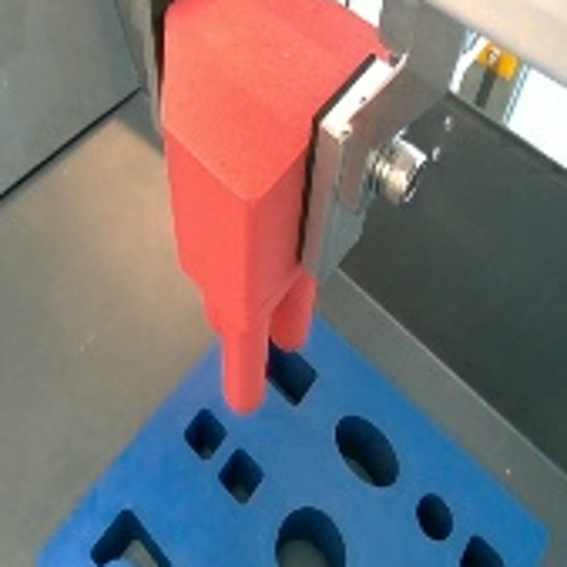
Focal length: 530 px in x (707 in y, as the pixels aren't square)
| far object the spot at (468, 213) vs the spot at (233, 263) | The spot at (468, 213) |
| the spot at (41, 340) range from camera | 43.1 cm |
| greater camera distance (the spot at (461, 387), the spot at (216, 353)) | The spot at (461, 387) |
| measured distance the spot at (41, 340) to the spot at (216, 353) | 16.5 cm |
